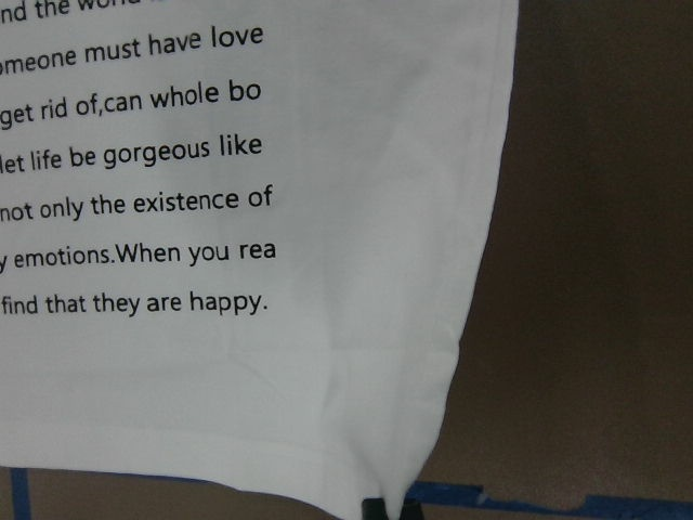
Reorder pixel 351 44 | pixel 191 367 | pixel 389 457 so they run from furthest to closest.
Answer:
pixel 191 367 > pixel 351 44 > pixel 389 457

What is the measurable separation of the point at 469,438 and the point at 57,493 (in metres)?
0.208

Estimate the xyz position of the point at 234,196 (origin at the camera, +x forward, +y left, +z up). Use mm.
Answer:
(215, 49, 27)

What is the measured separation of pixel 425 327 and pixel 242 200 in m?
0.094

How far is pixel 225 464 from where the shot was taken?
9.03 inches

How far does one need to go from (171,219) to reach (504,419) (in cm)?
16.6

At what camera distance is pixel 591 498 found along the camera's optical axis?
0.206 metres

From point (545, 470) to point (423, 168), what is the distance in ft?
0.442

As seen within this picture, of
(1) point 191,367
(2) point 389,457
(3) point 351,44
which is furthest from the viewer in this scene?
(1) point 191,367

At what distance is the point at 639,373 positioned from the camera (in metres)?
0.198

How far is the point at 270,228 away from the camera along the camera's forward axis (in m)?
0.214

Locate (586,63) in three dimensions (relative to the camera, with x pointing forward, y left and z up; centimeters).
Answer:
(19.0, -9.1, 7.4)

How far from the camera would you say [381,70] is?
20.0 cm

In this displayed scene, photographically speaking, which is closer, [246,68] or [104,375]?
[246,68]

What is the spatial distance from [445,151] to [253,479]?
16.6 centimetres

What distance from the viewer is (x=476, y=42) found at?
19.4 centimetres

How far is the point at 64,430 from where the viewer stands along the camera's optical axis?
24.4 centimetres

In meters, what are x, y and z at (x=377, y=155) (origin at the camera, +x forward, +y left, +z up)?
(0.203, -0.012, 0.042)

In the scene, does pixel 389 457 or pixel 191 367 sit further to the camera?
pixel 191 367

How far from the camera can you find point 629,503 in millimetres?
203

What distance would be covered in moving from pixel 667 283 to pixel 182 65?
21.6 cm

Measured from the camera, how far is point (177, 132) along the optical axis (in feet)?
0.712

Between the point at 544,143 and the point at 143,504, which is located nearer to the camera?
the point at 544,143
